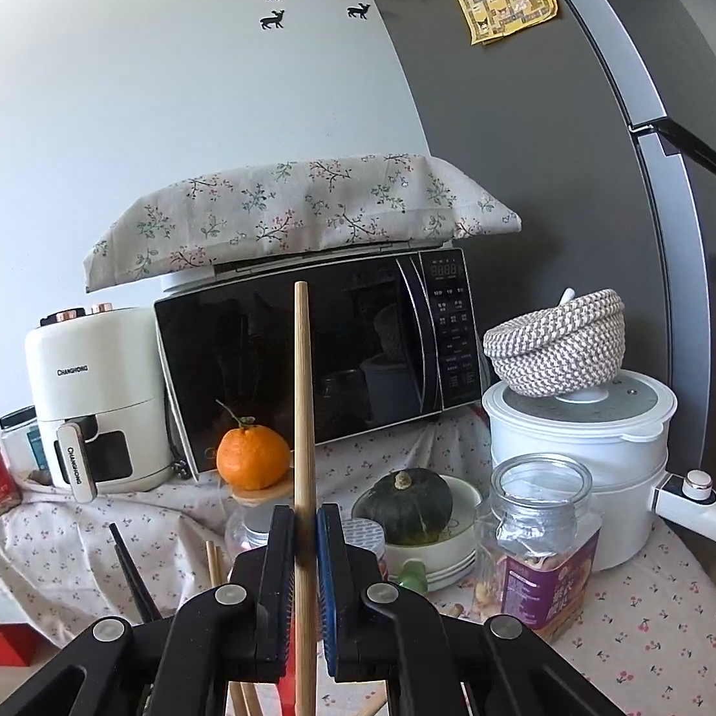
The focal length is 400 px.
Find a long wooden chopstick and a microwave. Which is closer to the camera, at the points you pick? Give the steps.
Long wooden chopstick: at (303, 336), depth ≈ 16.8 cm
Microwave: at (396, 344), depth ≈ 54.2 cm
Comparison: 16.8 < 54.2
Closer to the camera: long wooden chopstick
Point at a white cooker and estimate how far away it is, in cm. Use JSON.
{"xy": [612, 426], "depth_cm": 27.4}
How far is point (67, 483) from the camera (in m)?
0.552
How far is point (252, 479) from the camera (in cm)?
42.1
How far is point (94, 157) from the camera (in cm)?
65.6
